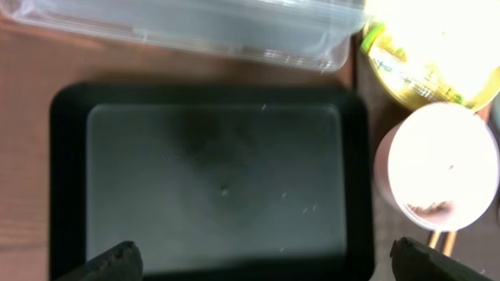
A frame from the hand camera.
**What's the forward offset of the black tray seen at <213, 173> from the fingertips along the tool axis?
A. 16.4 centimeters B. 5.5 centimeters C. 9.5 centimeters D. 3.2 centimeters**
A. 16.4 centimeters

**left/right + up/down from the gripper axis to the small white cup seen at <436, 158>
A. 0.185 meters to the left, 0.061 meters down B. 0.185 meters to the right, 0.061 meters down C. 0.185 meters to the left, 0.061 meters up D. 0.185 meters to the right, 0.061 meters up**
B. 0.185 meters to the right, 0.061 meters down

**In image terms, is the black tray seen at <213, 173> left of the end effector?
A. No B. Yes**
B. Yes

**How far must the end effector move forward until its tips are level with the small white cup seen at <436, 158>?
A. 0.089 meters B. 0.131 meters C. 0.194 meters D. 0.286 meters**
C. 0.194 meters

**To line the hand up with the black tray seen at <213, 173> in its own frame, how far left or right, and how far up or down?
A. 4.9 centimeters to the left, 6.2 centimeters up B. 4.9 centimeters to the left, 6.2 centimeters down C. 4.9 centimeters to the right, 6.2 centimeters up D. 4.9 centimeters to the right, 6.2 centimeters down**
B. 4.9 centimeters to the left, 6.2 centimeters down

